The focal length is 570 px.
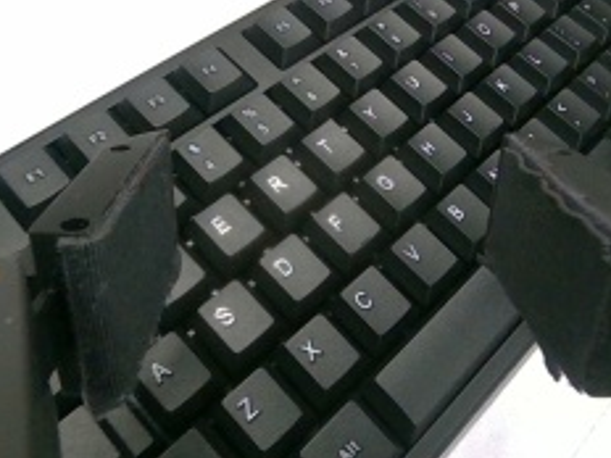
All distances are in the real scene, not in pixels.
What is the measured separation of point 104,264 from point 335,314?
73 millimetres

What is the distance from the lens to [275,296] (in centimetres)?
13.8

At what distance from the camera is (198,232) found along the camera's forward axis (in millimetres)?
141

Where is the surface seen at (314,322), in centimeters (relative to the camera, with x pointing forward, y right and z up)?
(13.4, 0.2, -2.2)

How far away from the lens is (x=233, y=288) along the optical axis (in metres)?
0.14

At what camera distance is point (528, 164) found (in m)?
0.08

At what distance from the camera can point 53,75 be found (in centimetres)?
18.0

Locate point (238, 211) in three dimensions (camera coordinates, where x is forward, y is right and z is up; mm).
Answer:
(143, -17, 4)

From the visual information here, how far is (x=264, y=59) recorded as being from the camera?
0.565 feet

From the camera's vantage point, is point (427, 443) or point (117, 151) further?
point (427, 443)

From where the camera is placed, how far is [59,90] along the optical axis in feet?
0.58

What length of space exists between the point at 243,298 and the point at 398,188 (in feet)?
0.17

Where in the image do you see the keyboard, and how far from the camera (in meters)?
(370,138), 0.163 meters

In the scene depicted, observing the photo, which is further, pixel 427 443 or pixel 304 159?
pixel 304 159

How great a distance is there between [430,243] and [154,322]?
0.255 feet

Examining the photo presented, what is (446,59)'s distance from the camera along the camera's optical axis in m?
0.18

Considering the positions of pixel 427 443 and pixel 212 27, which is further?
pixel 212 27
